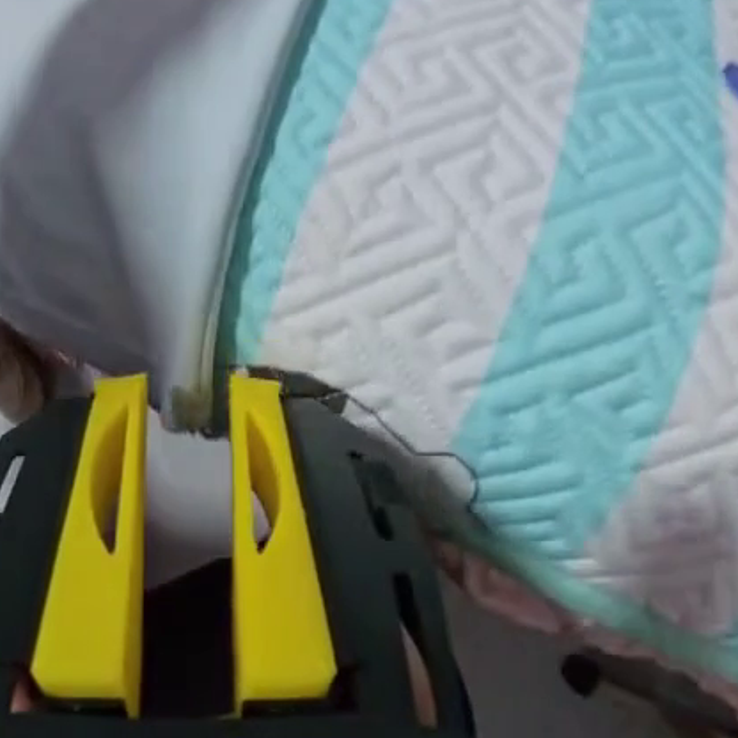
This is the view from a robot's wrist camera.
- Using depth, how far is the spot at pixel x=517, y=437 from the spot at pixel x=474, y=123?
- 11 centimetres.
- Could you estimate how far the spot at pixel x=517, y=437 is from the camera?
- 18 centimetres.
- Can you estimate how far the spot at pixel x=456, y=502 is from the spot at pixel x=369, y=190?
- 12 centimetres.
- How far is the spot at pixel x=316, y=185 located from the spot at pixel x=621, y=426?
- 14 centimetres.
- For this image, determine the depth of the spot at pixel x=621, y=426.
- 17 centimetres.
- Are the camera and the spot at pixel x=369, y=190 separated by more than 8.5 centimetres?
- Yes.
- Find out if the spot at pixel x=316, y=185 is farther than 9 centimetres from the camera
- Yes.
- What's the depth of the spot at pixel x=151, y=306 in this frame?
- 20 centimetres.
